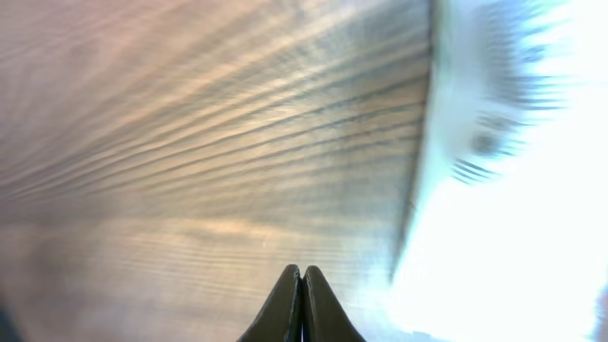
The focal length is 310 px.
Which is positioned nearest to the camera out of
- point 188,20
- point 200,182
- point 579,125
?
point 579,125

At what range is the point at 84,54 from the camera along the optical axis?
0.192 meters

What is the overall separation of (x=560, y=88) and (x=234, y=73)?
0.463ft

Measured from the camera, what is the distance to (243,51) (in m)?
0.154

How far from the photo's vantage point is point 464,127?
0.427 ft

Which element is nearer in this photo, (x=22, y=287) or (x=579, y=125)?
(x=579, y=125)

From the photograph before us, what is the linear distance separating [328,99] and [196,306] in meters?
0.185

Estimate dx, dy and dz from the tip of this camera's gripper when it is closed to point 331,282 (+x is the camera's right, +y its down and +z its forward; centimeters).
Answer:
(1.8, 3.1, 8.5)

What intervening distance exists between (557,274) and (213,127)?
18.2 cm

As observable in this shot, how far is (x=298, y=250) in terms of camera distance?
181 millimetres

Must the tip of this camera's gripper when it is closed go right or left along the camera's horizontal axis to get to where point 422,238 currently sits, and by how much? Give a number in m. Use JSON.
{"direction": "right", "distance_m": 0.060}

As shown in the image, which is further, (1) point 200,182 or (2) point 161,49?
(1) point 200,182

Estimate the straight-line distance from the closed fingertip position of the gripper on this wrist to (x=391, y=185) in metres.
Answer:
0.075

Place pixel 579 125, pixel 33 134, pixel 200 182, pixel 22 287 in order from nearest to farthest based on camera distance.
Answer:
pixel 579 125
pixel 200 182
pixel 33 134
pixel 22 287

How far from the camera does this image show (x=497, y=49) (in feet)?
0.386

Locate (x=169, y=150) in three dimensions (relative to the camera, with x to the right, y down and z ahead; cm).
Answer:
(-8.2, -1.2, 19.2)

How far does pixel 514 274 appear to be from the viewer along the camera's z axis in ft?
0.465

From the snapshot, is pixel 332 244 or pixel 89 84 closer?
pixel 332 244

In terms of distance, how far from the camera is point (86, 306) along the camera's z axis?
0.289 m

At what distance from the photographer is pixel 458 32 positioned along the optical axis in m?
0.120

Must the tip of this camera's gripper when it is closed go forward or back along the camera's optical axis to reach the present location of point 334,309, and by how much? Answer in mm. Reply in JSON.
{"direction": "back", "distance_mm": 28}

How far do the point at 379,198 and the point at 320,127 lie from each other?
46mm

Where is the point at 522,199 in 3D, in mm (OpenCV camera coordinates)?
(95, 13, 131)

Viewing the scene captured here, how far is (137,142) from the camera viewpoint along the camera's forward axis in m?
0.199

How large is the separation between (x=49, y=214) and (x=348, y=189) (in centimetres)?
26.2

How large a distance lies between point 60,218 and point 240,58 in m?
0.224

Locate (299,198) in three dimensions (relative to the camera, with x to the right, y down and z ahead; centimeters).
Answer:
(-0.1, 1.6, 16.9)
